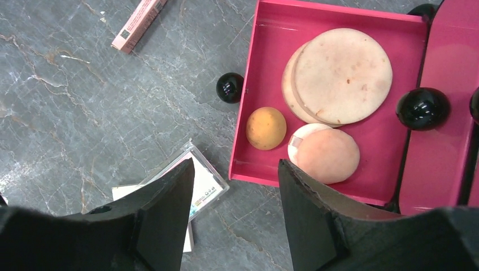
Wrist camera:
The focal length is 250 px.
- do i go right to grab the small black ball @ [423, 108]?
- Yes.
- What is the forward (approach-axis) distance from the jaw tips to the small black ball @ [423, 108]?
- 3.5 centimetres.
